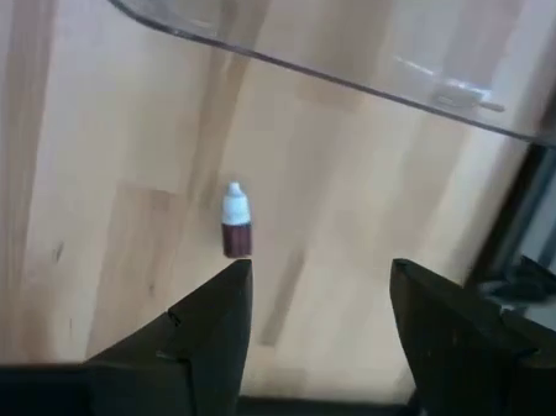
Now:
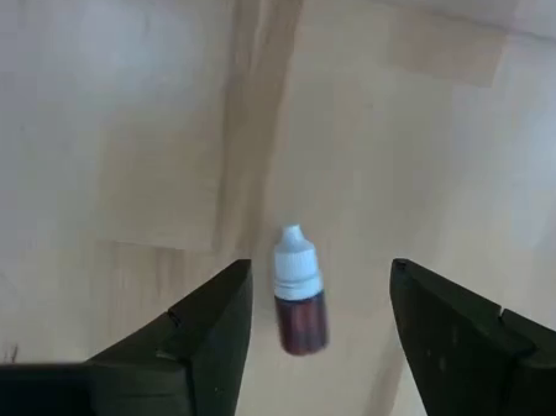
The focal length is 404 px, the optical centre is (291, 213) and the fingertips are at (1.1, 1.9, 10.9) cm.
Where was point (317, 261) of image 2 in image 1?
[248, 202]
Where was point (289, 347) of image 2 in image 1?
[228, 253]
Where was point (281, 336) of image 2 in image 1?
[223, 247]
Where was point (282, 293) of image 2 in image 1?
[226, 220]
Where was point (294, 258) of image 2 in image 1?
[235, 201]
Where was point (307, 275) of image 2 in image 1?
[241, 211]
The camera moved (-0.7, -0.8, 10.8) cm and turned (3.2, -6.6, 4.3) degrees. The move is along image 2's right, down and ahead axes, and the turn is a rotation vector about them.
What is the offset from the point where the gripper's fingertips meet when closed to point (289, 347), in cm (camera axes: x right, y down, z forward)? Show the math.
In image 1: (228, 253)
Lens distortion: small
With the camera's turn undone = (228, 253) rotated by (-3.2, 6.6, -4.3) degrees = (279, 278)
Parallax in y = 278 - 347 = -69 px
Pixels from centre = 278 - 213 = 65 px
Depth = (focal length * move down - pixels from centre * move ahead) / parallax = (404 * (-0.8) - 65 * 10.8) / (-69) = (-323.2 - 702) / (-69) = -1025.2 / (-69) = 14.9 cm
Right of the camera = (x - centre x) * depth / focal length = (289 - 291) * 14.9 / 404 = -0.1 cm
Down from the camera = (y - centre y) * depth / focal length = (347 - 213) * 14.9 / 404 = 4.9 cm
From the fingertips = (right, down, depth) - fingertips = (-0.1, 4.9, 14.9) - (1.1, 1.9, 10.9) = (-1.2, 3.0, 4.0) cm
Between the fingers? no
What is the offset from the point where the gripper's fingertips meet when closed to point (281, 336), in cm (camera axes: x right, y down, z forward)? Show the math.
In image 1: (223, 247)
Lens distortion: small
With the camera's turn undone = (223, 247) rotated by (-3.2, 6.6, -4.3) degrees = (273, 273)
Parallax in y = 273 - 336 = -63 px
Pixels from centre = 273 - 213 = 60 px
Depth = (focal length * move down - pixels from centre * move ahead) / parallax = (404 * (-0.8) - 60 * 10.8) / (-63) = (-323.2 - 648) / (-63) = -971.2 / (-63) = 15.4 cm
Right of the camera = (x - centre x) * depth / focal length = (281 - 291) * 15.4 / 404 = -0.4 cm
Down from the camera = (y - centre y) * depth / focal length = (336 - 213) * 15.4 / 404 = 4.7 cm
From the fingertips = (right, down, depth) - fingertips = (-0.4, 4.7, 15.4) - (1.1, 1.9, 10.9) = (-1.5, 2.8, 4.5) cm
Between the fingers? no
